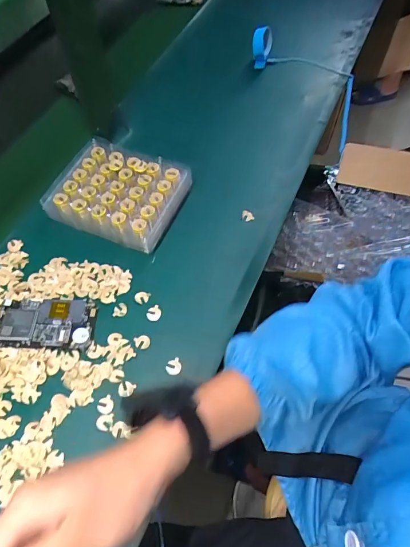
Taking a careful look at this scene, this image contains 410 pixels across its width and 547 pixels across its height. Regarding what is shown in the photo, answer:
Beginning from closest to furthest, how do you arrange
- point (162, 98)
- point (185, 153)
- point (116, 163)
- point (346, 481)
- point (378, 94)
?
point (346, 481) < point (116, 163) < point (162, 98) < point (185, 153) < point (378, 94)

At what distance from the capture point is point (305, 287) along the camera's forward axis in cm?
64.8

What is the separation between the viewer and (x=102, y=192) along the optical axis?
1.661 ft

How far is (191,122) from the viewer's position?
62.7cm

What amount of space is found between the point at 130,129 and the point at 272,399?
1.728 feet

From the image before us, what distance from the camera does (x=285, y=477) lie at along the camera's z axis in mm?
477

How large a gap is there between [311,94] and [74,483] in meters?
0.707

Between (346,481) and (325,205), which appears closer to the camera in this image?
(346,481)

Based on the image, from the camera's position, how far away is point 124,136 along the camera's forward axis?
2.154ft

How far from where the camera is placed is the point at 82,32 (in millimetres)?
495

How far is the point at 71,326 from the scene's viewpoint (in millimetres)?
435

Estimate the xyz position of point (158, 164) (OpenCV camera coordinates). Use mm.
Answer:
(-69, -156, 533)

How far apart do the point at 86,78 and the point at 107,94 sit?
0.036 meters

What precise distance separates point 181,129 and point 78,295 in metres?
0.351

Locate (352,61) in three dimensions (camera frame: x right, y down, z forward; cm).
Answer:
(29.9, -43.0, 78.9)

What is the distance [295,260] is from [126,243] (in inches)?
12.31

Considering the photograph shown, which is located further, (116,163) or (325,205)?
(325,205)

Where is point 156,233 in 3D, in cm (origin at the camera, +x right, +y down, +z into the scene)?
(-6.9, -5.2, 49.4)

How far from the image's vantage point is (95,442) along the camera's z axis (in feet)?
1.203

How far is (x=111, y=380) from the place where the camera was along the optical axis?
0.402 metres

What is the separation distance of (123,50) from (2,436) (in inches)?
20.87

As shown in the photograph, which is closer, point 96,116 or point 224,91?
point 96,116

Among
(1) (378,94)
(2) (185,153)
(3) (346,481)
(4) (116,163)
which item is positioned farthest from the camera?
(1) (378,94)
